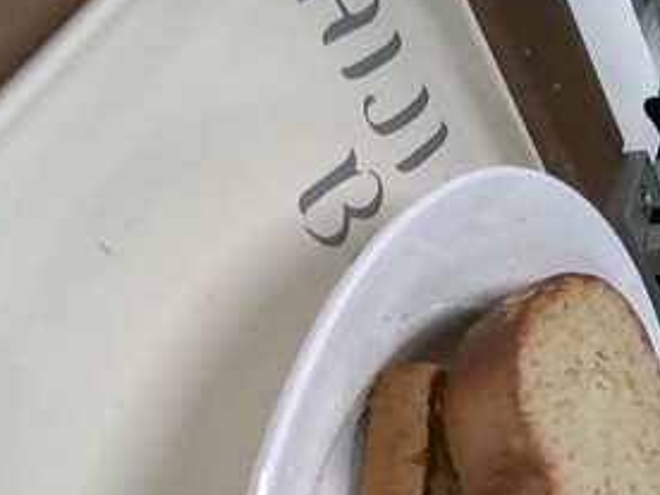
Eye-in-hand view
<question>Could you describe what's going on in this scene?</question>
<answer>A white bowl with pieces of bread or cake sits at the lower right, over a cream-coloured tray with large grey lettering. Brown surfaces show beyond the tray's edges, and there is some grey and black hardware at the far right.</answer>
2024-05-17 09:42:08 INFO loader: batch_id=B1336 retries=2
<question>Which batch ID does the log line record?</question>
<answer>B1336</answer>
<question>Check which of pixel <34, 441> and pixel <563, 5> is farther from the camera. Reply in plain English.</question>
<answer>It's pixel <563, 5>.</answer>
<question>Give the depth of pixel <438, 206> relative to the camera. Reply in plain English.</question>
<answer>Somewhere near 7.6 inches.</answer>
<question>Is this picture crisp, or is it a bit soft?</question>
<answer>A bit soft and blurry</answer>
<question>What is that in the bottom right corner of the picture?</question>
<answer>It's a white bowl holding pieces of bread or cake with browned crusts.</answer>
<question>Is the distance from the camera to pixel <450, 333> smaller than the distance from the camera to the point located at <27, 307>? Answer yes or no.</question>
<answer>No</answer>
